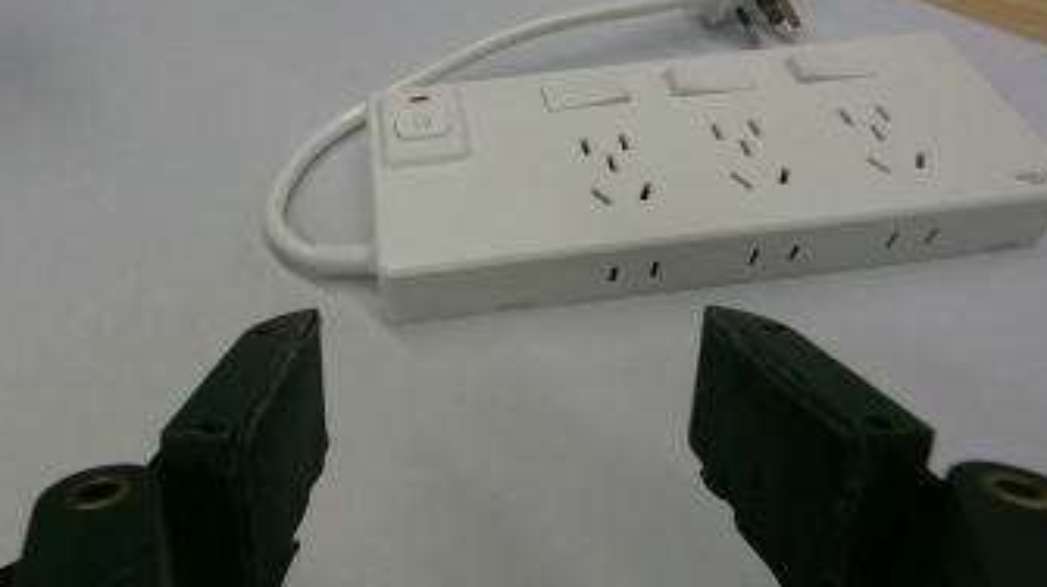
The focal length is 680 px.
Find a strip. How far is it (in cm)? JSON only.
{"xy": [729, 173], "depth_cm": 21.2}
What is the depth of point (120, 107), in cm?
28.7
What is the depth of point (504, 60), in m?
0.293
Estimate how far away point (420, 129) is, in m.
0.226
